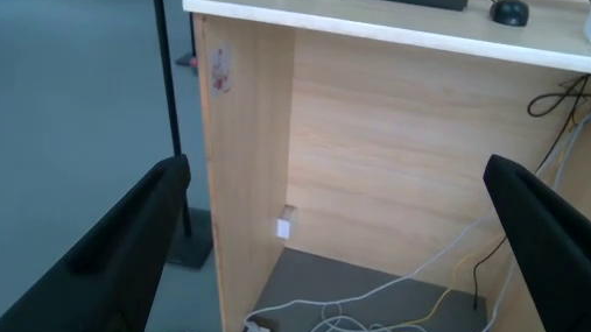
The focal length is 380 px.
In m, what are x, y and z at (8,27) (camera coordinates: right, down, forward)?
(-2.409, -1.166, 3.310)

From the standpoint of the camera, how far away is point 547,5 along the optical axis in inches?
28.48

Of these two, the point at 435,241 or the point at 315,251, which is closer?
the point at 435,241

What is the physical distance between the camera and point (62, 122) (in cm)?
223.0

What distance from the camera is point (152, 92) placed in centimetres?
243.3

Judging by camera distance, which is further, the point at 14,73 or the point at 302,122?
the point at 14,73

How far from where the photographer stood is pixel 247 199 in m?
0.978

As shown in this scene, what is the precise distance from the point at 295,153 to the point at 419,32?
0.723m

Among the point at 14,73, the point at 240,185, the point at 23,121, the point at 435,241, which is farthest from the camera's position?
the point at 14,73

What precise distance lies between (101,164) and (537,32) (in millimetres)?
1941

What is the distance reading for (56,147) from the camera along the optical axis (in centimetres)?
206.0

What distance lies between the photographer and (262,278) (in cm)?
125.5

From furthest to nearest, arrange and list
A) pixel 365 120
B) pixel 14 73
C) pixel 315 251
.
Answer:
pixel 14 73 → pixel 315 251 → pixel 365 120

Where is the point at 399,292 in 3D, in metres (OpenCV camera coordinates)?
(0.353, 0.434, 1.255)

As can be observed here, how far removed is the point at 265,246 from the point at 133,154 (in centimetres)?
114.1

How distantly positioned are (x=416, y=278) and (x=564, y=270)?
132.7cm

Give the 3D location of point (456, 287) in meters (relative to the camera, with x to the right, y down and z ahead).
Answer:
(0.563, 0.425, 1.280)

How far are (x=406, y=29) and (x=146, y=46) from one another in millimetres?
2852

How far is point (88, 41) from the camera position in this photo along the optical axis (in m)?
3.065

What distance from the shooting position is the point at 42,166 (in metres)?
1.948

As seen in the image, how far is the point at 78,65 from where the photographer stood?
8.963 feet

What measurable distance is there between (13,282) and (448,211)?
62.28 inches

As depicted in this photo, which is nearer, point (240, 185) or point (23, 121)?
point (240, 185)
